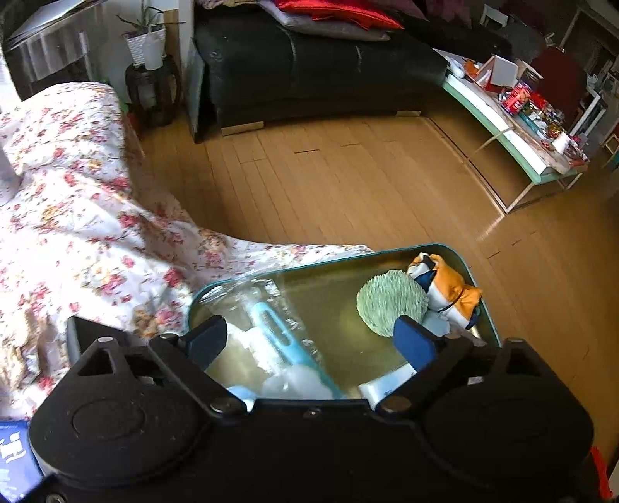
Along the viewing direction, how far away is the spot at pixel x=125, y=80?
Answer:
About 68.9 cm.
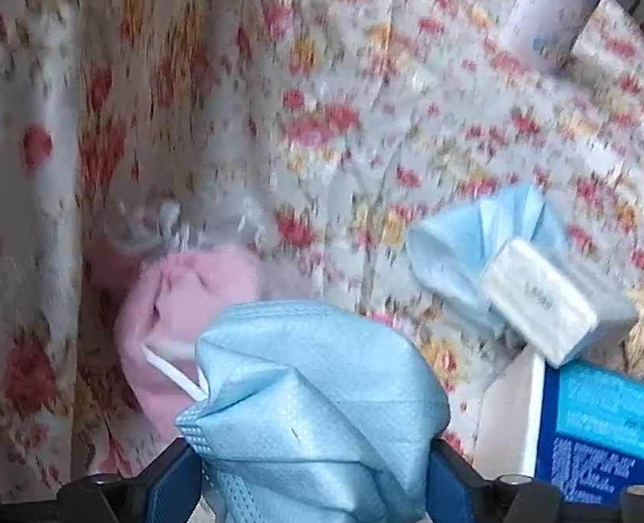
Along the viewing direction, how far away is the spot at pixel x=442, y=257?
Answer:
About 28.2 cm.
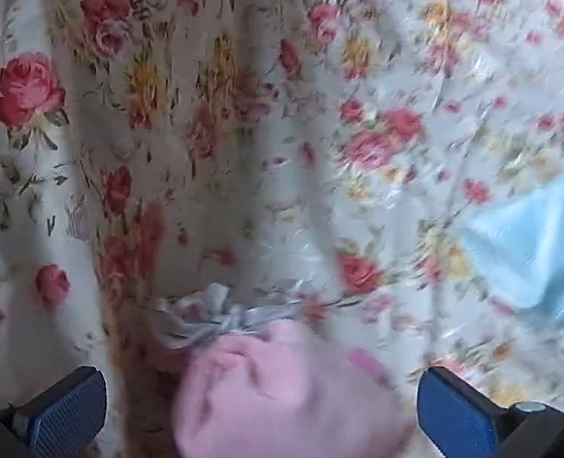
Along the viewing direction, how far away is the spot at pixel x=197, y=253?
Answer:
About 25.4 cm.
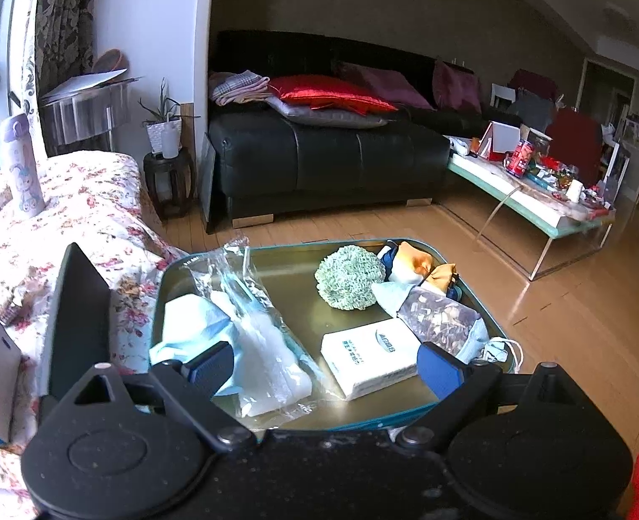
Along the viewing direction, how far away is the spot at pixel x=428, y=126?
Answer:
About 187.1 cm.
